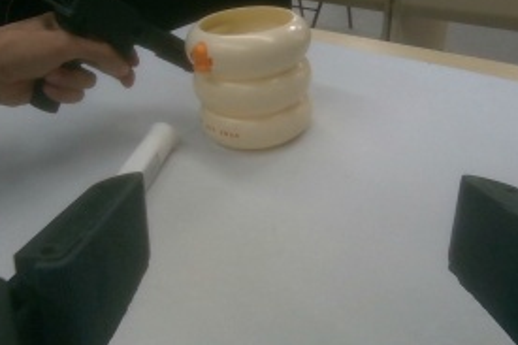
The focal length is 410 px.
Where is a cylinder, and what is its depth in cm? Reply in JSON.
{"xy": [149, 153], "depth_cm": 32.8}
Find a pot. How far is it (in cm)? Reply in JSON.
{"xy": [253, 80], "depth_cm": 31.0}
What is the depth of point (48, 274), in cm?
6.5
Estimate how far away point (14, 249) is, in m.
0.28
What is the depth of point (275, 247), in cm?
26.0
